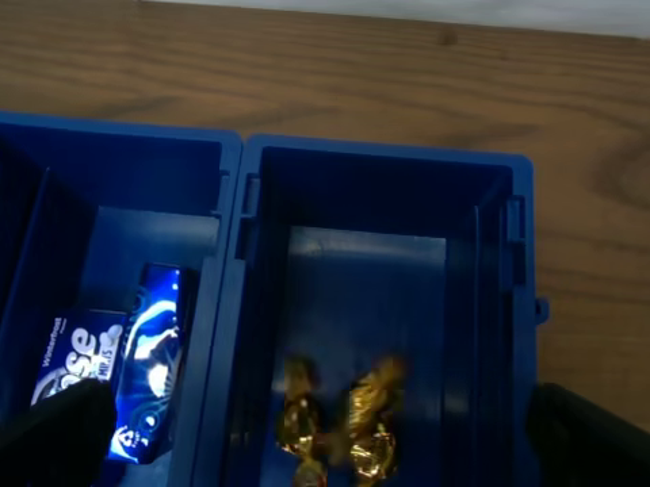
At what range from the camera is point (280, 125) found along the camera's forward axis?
0.246 m

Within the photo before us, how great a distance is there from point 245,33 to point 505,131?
0.161 meters

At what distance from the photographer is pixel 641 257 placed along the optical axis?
228 millimetres

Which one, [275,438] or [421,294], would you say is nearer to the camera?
[275,438]

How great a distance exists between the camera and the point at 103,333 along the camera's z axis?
0.189 meters

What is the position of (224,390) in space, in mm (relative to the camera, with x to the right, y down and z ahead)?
(-30, 44, 131)

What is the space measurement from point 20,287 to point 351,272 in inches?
5.62

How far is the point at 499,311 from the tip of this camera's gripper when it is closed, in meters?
0.075

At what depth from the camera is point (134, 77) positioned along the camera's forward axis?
25.4cm

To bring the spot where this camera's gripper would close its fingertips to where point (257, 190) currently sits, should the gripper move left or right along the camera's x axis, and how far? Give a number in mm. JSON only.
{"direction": "left", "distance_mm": 23}

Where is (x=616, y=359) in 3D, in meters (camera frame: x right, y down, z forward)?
(0.143, 0.057, 0.214)

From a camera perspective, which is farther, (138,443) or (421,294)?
(421,294)

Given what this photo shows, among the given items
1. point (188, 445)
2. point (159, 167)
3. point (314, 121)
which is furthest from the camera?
point (314, 121)

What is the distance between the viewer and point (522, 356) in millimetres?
134

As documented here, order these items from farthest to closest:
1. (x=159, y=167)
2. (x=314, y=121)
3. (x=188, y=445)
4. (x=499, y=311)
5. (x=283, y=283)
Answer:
(x=314, y=121) → (x=283, y=283) → (x=159, y=167) → (x=499, y=311) → (x=188, y=445)

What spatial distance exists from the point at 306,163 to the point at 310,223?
62 millimetres

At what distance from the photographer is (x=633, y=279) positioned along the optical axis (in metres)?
0.225

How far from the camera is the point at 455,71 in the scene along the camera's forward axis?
0.256m

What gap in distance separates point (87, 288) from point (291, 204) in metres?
0.111

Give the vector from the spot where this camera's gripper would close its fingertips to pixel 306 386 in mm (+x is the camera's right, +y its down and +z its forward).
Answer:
(-9, 33, 101)

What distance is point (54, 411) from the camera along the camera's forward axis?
0.250 ft

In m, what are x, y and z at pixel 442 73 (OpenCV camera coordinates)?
(0.068, -0.098, 0.256)

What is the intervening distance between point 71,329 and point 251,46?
18.0 centimetres

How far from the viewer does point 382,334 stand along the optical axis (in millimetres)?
213

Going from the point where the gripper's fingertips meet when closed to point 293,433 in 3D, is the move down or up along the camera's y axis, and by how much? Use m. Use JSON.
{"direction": "down", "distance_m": 0.049}

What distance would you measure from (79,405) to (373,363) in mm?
147

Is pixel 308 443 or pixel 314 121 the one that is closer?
pixel 308 443
